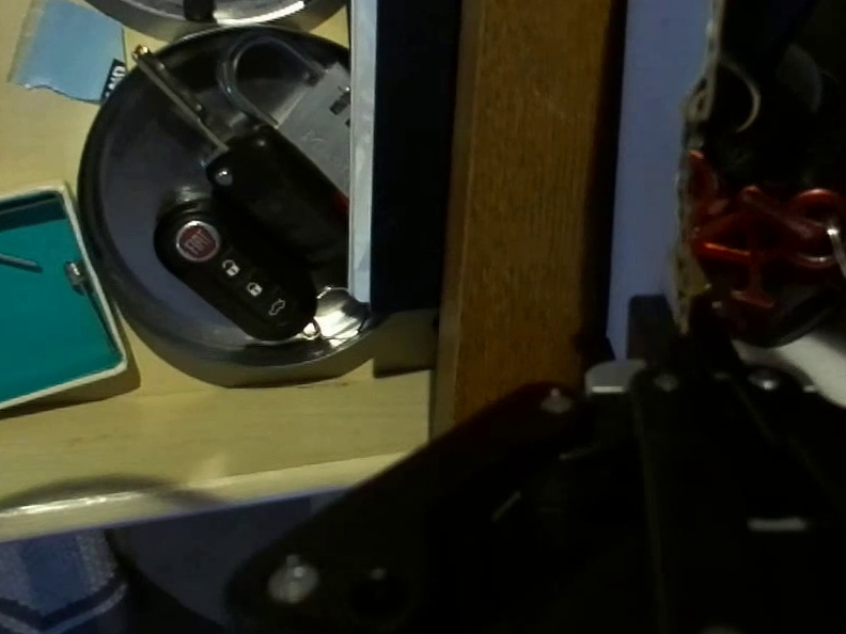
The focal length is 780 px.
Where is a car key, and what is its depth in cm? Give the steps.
Position in the image: (218, 255)
Opposite edges: (168, 210), (307, 326)
Size in pixels = √((307 - 168)² + (326 - 210)²) = 181 px
Physical size ≈ 6.7 cm
Distance = focal length × physical size / size in pixels = 780 × 6.7 / 181 = 28.9 cm
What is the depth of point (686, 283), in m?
0.160
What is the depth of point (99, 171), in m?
0.274
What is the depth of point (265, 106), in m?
0.288
